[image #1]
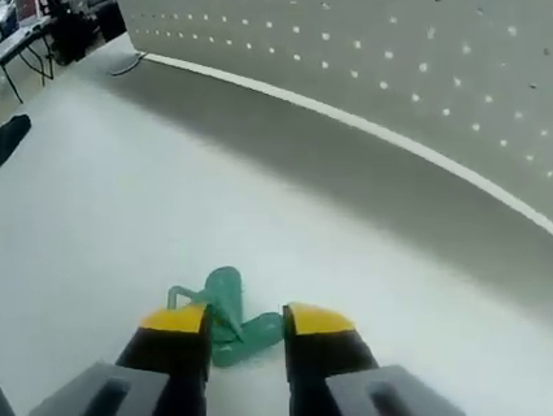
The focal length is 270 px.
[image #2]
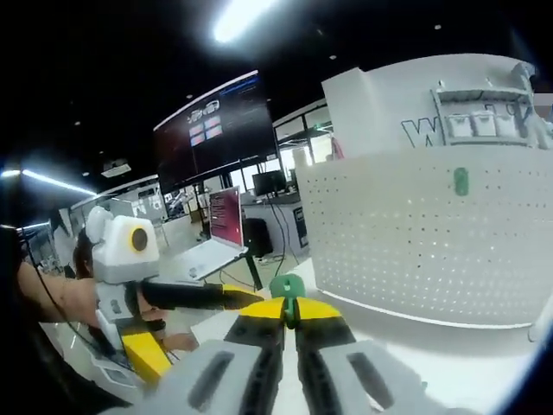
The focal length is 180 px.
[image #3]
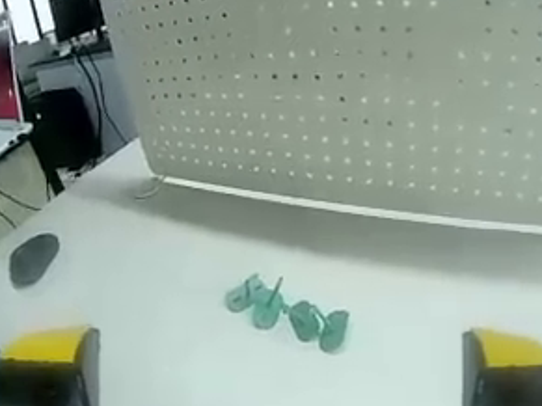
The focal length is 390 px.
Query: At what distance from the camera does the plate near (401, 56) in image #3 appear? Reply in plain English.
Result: Somewhere near 348 millimetres.
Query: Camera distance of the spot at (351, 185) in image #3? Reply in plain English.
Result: It's roughly 469 millimetres from the lens.
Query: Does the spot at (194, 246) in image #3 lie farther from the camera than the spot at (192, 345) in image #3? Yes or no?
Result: Yes
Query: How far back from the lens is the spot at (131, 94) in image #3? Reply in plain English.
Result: 556 millimetres or so.
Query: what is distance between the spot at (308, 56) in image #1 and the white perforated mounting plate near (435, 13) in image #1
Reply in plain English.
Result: Around 111 millimetres, point to point.
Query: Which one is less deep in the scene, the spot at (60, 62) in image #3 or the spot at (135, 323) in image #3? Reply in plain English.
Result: The spot at (135, 323) in image #3, by the look of it.
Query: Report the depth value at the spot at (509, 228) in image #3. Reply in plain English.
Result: Roughly 400 millimetres from the viewpoint.
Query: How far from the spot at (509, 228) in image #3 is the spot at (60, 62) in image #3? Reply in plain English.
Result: roughly 2875 millimetres
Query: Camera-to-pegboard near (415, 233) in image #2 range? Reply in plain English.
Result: About 274 millimetres.
